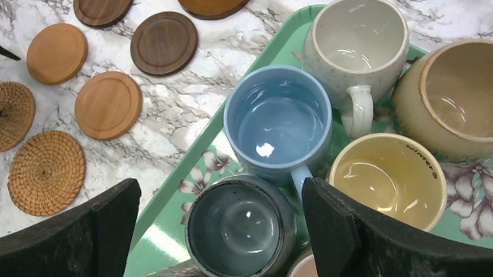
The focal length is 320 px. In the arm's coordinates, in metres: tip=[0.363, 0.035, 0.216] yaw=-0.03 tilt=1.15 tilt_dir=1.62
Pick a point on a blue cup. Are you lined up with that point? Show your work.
Blue cup: pixel (277, 110)
Spot straight below the gripper: (258, 208)
Error right in the picture ≈ 0.025 m
Error up in the picture ≈ 0.105 m
Picture right, in the arm's axes = (cos(yaw), sin(yaw)) = (cos(-0.03), sin(-0.03)) = (1.000, -0.030)
Picture up, in the arm's axes = (-sin(yaw), cos(yaw)) = (0.030, 1.000)
Move = error right × picture right + error up × picture up = 0.025 × (1.000, -0.030) + 0.105 × (0.030, 1.000) = (0.028, 0.104) m
Target = tip + move = (0.363, 0.035) + (0.028, 0.104) = (0.391, 0.139) m
Length of the move = √(0.028² + 0.104²) = 0.108 m
Lined up (within 0.02 m)? 0.108 ≥ 0.02, so no
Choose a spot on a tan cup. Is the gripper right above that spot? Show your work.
Tan cup: pixel (385, 171)
Spot straight below the gripper: (258, 208)
Error right in the picture ≈ 0.126 m
Error up in the picture ≈ 0.032 m
Picture right, in the arm's axes = (cos(yaw), sin(yaw)) = (cos(-0.03), sin(-0.03)) = (1.000, -0.030)
Picture up, in the arm's axes = (-sin(yaw), cos(yaw)) = (0.030, 1.000)
Move = error right × picture right + error up × picture up = 0.126 × (1.000, -0.030) + 0.032 × (0.030, 1.000) = (0.127, 0.028) m
Target = tip + move = (0.363, 0.035) + (0.127, 0.028) = (0.490, 0.063) m
Length of the move = √(0.127² + 0.028²) = 0.130 m
Lined up (within 0.02 m)? 0.130 ≥ 0.02, so no
